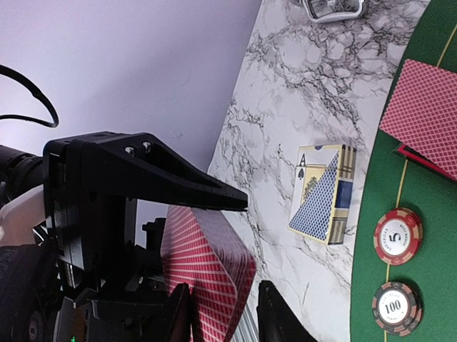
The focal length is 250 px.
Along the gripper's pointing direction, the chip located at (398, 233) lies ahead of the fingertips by 1.7 in.
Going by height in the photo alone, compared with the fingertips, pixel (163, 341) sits lower.
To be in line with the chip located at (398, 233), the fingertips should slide 4.9 in right.
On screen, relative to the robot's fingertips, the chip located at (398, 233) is higher.
